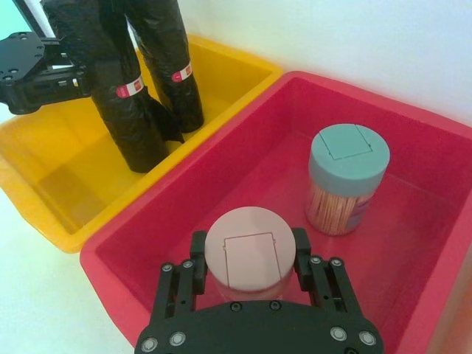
1. How far does the camera sit from the pink-lidded jar (centimetres)? Answer in a sentence.
Along the camera's viewing axis, the pink-lidded jar is 14.8 centimetres out.
2. need width of the pink-lidded jar
Answer in centimetres. Answer in a sentence.
The physical width of the pink-lidded jar comes out to 4.7 centimetres.
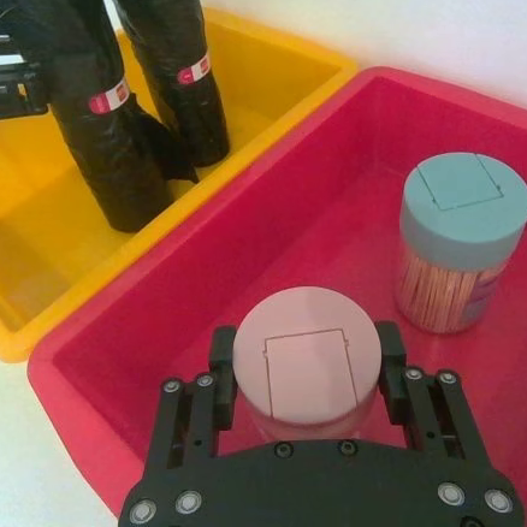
3. How far does the camera sit from the pink-lidded jar (centimetres)? Answer in a sentence.
Along the camera's viewing axis, the pink-lidded jar is 15.1 centimetres out.
